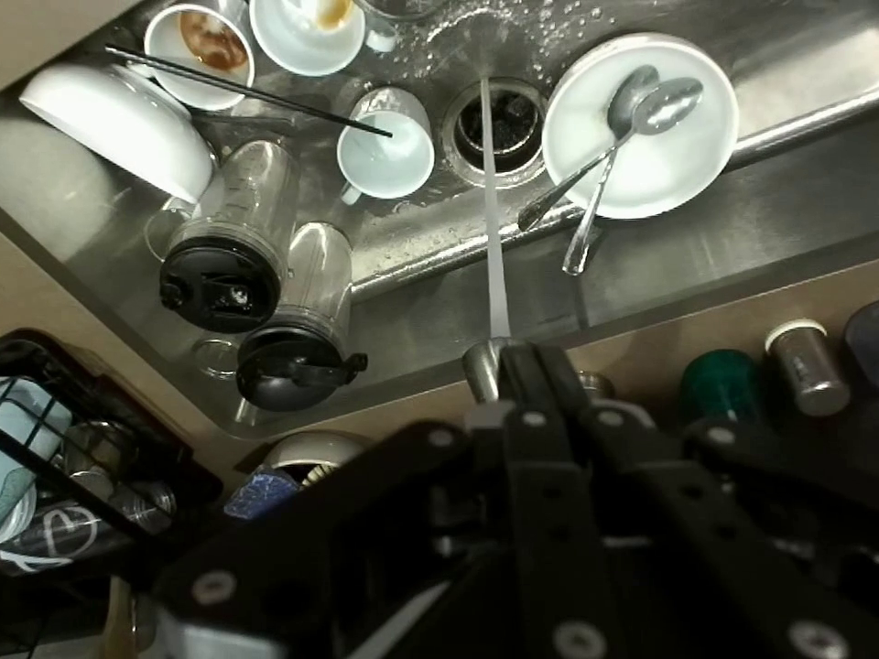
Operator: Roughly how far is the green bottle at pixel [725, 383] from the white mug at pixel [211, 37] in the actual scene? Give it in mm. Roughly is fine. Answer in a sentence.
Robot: distance from the green bottle at pixel [725, 383] to the white mug at pixel [211, 37] is roughly 507 millimetres
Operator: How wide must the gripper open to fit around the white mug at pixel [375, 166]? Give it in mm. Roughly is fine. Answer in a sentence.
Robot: For the white mug at pixel [375, 166], the width is 86 millimetres.
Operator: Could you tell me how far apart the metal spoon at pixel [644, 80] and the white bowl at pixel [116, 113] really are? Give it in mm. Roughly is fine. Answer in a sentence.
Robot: Taking depth into account, the metal spoon at pixel [644, 80] and the white bowl at pixel [116, 113] are 443 millimetres apart.
